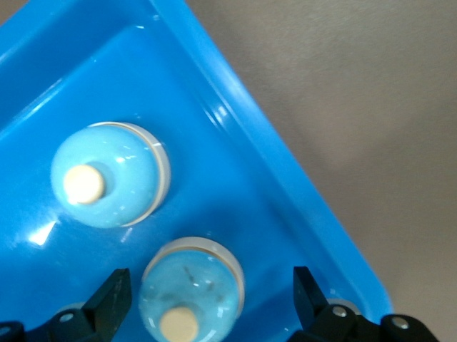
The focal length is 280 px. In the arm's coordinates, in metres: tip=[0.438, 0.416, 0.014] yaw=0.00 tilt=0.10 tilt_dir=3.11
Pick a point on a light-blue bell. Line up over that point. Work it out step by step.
Light-blue bell: pixel (191, 289)
Where the gripper would land: (211, 272)
Error right in the picture ≈ -0.008 m
Error up in the picture ≈ 0.000 m
Picture right, in the arm's axes = (cos(yaw), sin(yaw)) = (cos(0.00), sin(0.00)) = (1.000, 0.000)
Picture up, in the arm's axes = (-sin(yaw), cos(yaw)) = (0.000, 1.000)
Move = error right · picture right + error up · picture up = -0.008 · (1.000, 0.000) + 0.000 · (0.000, 1.000) = (-0.008, 0.000) m
New position = tip + move = (0.438, 0.416) + (-0.008, 0.000) = (0.430, 0.416) m
Length of the move = √((-0.008)² + 0.000²) = 0.008 m
Lined up already (within 0.02 m)? 0.008 < 0.02, so yes
